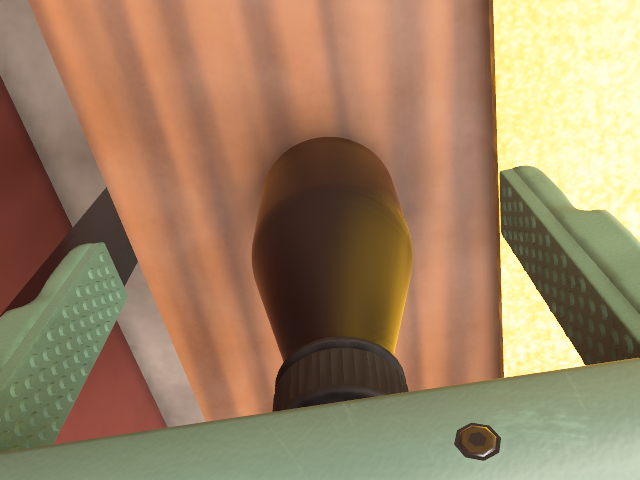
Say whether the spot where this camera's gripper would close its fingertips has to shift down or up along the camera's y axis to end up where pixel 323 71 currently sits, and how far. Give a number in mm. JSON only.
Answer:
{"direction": "up", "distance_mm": 59}

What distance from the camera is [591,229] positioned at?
109 millimetres

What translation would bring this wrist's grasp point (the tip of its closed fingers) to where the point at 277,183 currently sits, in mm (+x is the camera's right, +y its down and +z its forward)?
(-9, -18, 25)

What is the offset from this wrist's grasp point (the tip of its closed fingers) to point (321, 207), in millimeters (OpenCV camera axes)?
(5, -8, -1)

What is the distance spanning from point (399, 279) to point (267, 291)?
1.43 inches

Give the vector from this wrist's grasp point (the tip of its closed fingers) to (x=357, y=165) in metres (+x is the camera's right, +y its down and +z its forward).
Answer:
(0.017, -0.024, 0.024)

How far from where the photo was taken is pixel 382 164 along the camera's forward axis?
198 millimetres

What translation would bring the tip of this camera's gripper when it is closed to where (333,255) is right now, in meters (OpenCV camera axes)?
(0.008, 0.005, -0.015)

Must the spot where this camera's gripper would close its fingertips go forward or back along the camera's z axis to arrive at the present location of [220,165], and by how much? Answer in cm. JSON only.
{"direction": "forward", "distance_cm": 5.4}

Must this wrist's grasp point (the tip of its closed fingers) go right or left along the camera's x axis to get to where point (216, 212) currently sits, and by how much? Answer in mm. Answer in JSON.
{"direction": "left", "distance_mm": 37}

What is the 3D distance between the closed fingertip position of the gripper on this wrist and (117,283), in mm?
55

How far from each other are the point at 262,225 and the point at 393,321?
52mm

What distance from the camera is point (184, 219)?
218 millimetres

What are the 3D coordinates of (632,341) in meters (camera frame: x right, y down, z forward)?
(0.049, 0.016, 0.084)

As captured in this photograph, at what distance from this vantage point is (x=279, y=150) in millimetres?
204

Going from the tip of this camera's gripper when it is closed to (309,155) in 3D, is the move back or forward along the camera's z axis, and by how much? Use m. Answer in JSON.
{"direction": "forward", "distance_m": 0.031}

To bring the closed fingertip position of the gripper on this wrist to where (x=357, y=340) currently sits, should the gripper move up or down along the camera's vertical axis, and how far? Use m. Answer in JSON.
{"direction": "down", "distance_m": 0.022}

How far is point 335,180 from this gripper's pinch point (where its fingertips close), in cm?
2.2

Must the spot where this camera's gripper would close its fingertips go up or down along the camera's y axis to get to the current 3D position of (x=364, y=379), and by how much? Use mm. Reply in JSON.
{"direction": "down", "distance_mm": 28}

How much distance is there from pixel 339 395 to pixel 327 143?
0.109 meters
